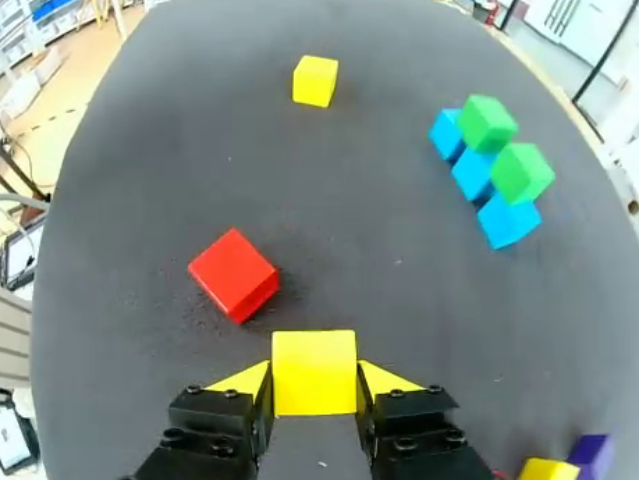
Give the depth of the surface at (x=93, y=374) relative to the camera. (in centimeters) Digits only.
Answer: 11.9
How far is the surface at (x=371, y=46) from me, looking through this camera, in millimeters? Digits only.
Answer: 295
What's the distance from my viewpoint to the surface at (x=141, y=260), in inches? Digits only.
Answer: 6.0
